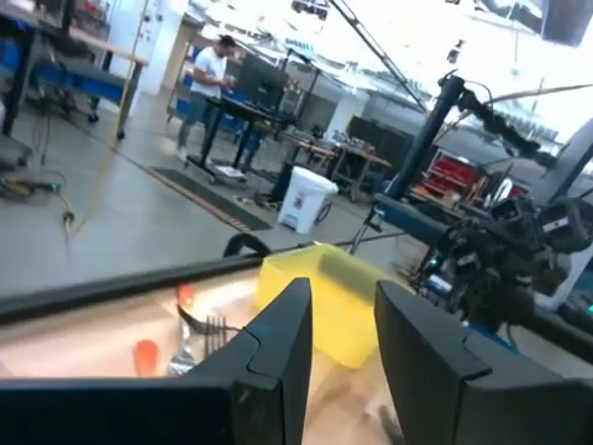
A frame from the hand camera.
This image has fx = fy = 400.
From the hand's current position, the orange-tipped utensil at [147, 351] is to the left.
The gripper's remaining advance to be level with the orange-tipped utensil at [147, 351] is 217 millimetres.
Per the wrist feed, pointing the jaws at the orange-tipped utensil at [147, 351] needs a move down.
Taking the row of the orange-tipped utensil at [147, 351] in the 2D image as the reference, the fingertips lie above it.
